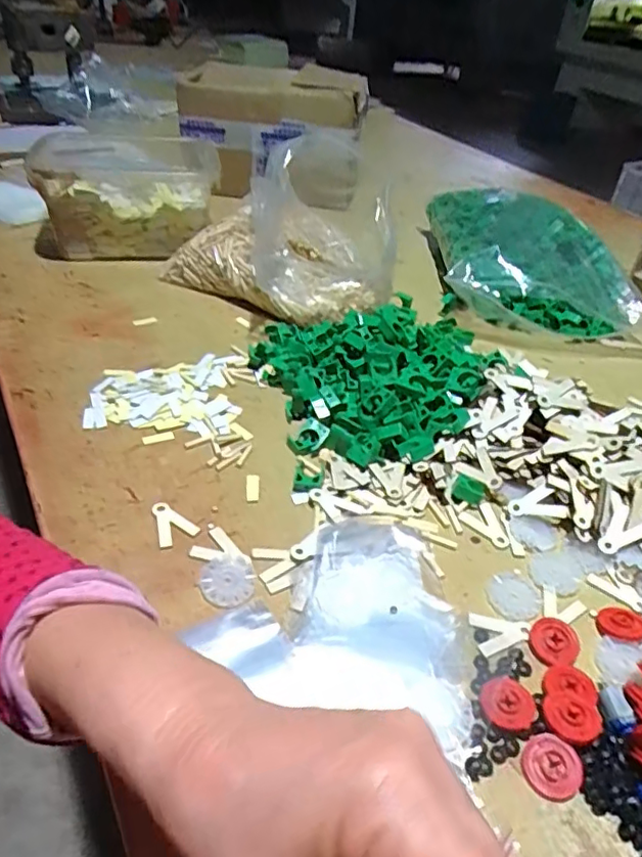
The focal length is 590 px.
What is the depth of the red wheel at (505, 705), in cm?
36.7
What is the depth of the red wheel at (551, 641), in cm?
40.9
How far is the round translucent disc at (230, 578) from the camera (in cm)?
42.6
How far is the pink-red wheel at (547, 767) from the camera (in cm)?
34.4
